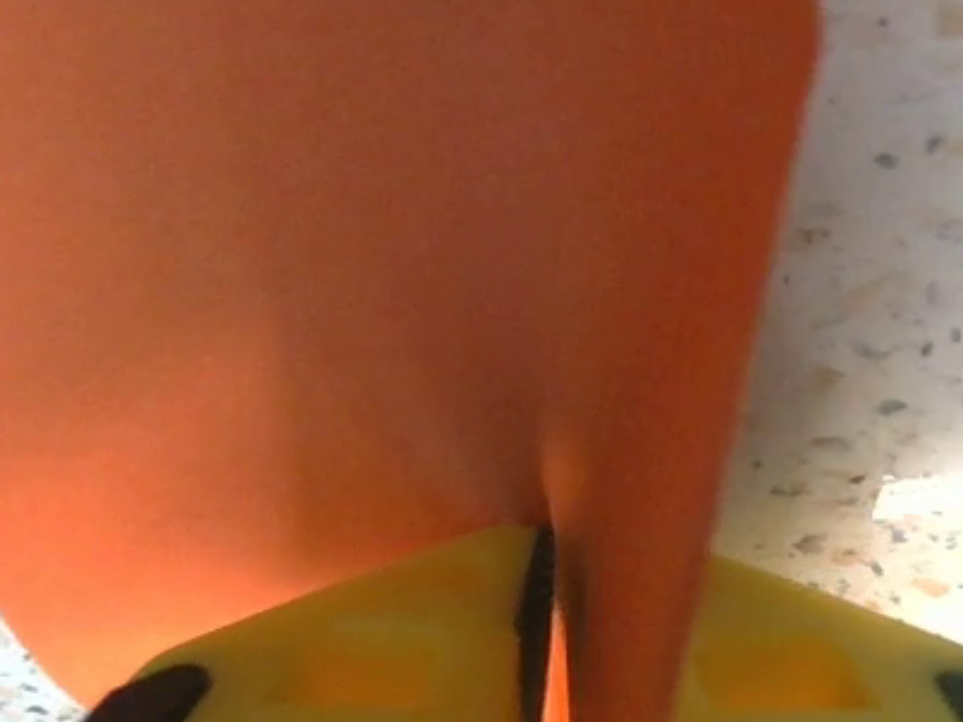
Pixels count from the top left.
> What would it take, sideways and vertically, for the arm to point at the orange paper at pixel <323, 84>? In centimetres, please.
left 2 centimetres, then up 5 centimetres
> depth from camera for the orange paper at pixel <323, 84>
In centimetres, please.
7 centimetres
